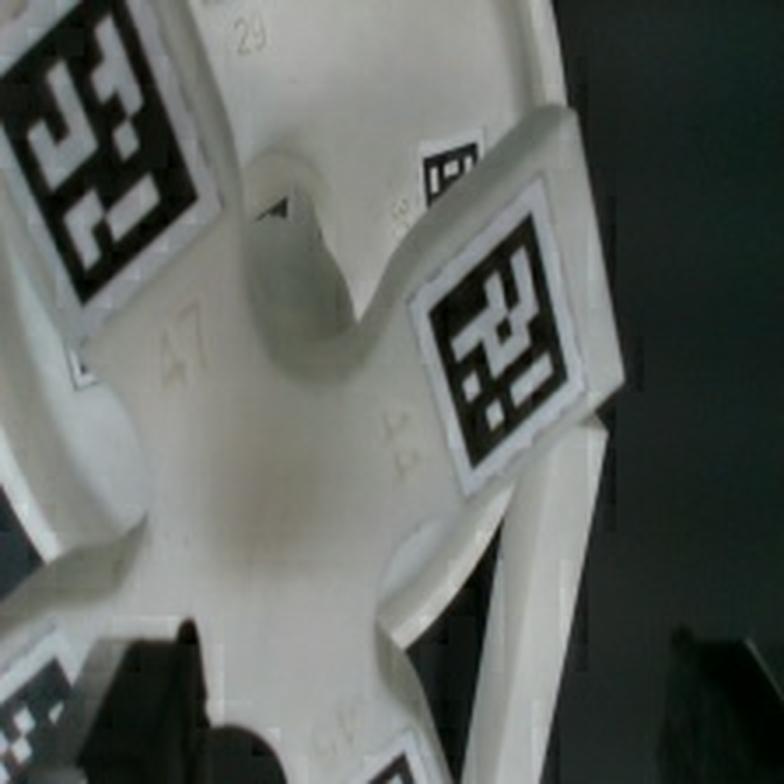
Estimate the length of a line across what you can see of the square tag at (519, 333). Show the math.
Real span: about 2.7 cm
Opposite edges: (424, 355), (571, 322)
Span in pixels = sqrt((571 - 424)^2 + (355 - 322)^2) = 151 px
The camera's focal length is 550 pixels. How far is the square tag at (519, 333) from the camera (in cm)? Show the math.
Distance from the camera = focal length * real span / span in pixels = 550 * 2.7 / 151 = 9.8 cm
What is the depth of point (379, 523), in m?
0.100
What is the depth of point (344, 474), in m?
0.096
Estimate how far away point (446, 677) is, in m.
0.257
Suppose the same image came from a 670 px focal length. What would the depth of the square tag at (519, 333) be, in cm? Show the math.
Distance from the camera = focal length * real span / span in pixels = 670 * 2.7 / 151 = 12.0 cm
